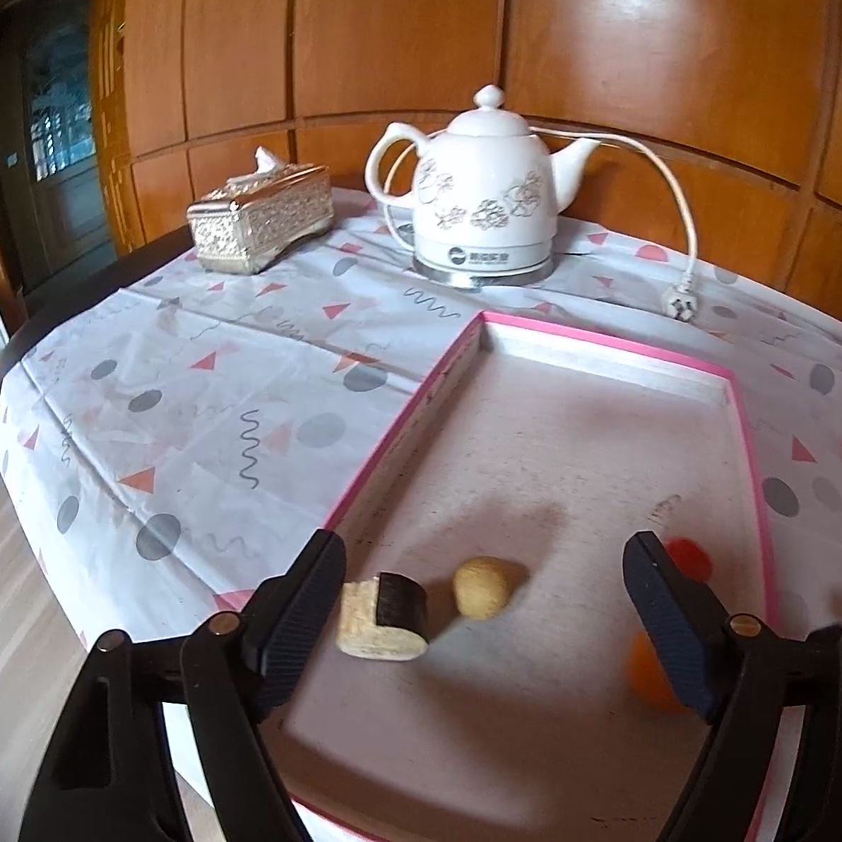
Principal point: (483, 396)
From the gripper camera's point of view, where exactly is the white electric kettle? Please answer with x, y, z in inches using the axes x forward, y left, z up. (14.1, 0.0, 7.5)
